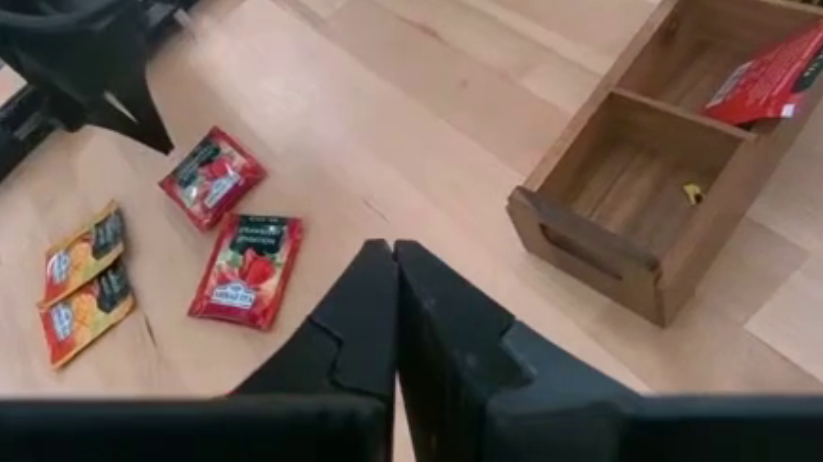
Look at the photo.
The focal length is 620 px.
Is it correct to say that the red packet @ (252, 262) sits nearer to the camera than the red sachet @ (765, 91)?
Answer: No
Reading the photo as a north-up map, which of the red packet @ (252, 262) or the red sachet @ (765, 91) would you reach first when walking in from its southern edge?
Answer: The red packet
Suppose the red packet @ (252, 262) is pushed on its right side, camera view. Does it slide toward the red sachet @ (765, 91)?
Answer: No
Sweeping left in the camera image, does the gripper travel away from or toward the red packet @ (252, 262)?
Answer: Toward
